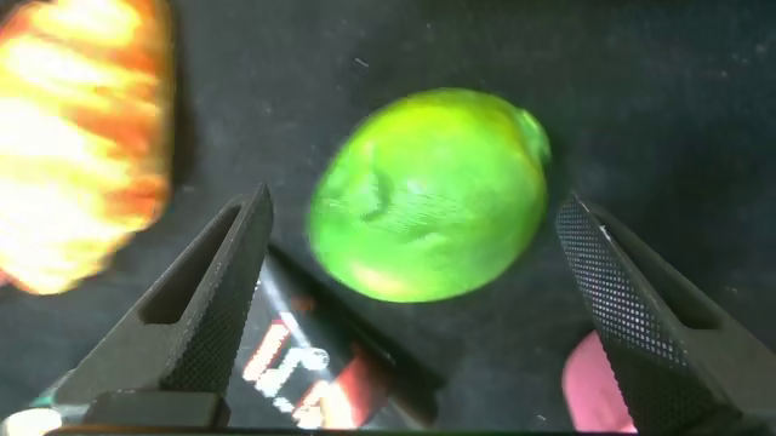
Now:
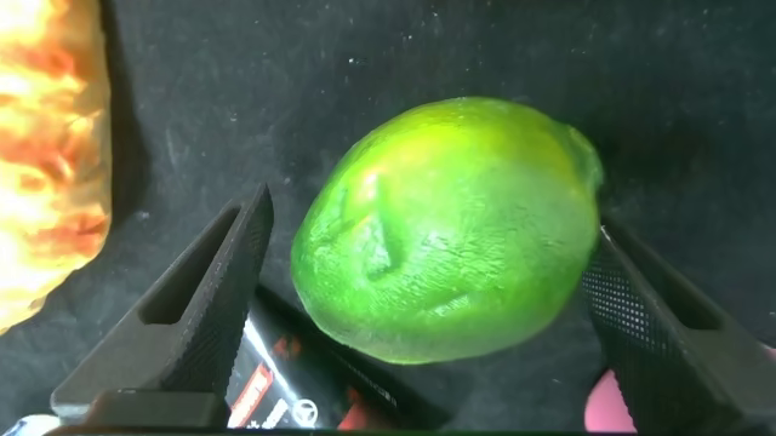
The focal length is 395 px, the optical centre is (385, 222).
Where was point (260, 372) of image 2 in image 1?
[276, 324]
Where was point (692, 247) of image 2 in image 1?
[653, 226]
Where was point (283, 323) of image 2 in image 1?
[298, 282]
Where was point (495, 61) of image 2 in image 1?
[477, 63]
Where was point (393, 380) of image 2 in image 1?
[394, 343]
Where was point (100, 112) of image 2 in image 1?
[166, 103]
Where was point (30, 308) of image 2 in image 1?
[97, 262]
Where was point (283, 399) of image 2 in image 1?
[297, 347]
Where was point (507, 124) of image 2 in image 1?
[470, 105]
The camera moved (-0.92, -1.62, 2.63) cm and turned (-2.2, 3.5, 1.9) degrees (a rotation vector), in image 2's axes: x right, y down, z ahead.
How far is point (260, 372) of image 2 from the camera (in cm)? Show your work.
Match in image 1: (276, 324)
Lens distortion: small
Corrected for the turn = (276, 324) rotated by (2.2, -3.5, -1.9) degrees = (254, 314)
Shift in y = 314 - 372 = -58 px
Pixels from centre = 314 - 222 = 92 px
Depth = (focal length * move down - pixels from centre * move ahead) / shift = (395 * (-1.62) - 92 * 2.63) / (-58) = (-639.9 - 241.96) / (-58) = -881.86 / (-58) = 15.2 cm
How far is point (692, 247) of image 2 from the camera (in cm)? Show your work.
Match in image 1: (653, 226)
Lens distortion: small
Corrected for the turn = (653, 226) rotated by (2.2, -3.5, -1.9) degrees = (619, 203)
Shift in x = 619 - 692 = -73 px
Pixels from centre = 619 - 385 = 234 px
Depth = (focal length * move right - pixels from centre * move ahead) / shift = (395 * (-0.92) - 234 * 2.63) / (-73) = (-363.4 - 615.42) / (-73) = -978.82 / (-73) = 13.4 cm
